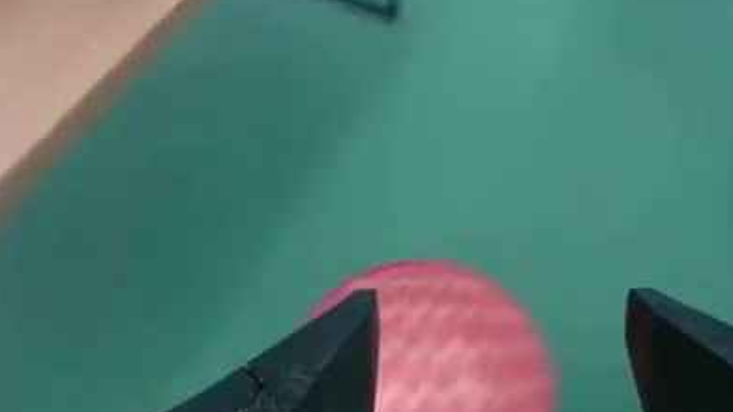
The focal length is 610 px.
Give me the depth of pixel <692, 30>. From the look of it, pixel <692, 30> is 42.6 cm from the camera.
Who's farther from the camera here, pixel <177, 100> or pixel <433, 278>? Between pixel <433, 278> and pixel <177, 100>, the one that lies farther from the camera is pixel <177, 100>.
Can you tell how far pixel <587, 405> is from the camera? Pixel <587, 405> appears at a camera distance of 30.6 cm.
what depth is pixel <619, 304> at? From the viewpoint of this photo, pixel <619, 304> is 33.1 cm away.
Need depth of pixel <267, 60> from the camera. In camera coordinates, pixel <267, 60> has a depth of 44.6 cm.
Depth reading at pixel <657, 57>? The range from the camera to pixel <657, 57> is 41.6 cm.
